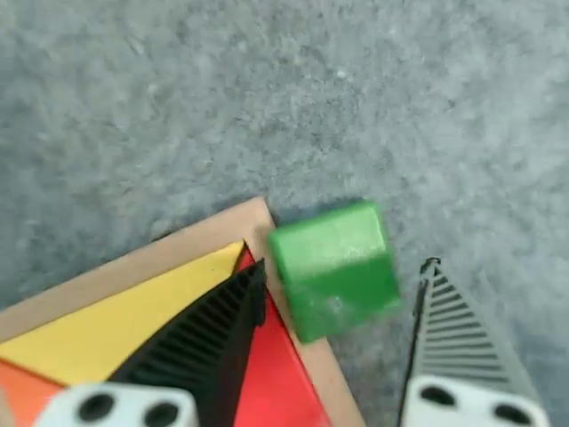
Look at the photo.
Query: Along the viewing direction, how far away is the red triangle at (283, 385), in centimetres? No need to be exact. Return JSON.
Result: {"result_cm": 13}
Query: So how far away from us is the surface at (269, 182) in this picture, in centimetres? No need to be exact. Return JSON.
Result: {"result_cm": 13}
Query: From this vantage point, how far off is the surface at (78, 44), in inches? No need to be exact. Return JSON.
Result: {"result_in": 5}
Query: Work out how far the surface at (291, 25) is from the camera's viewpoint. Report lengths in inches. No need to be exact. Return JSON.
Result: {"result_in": 5}
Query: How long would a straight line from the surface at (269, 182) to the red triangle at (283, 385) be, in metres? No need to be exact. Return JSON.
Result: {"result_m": 0.07}
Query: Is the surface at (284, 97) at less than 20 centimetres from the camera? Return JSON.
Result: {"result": true}
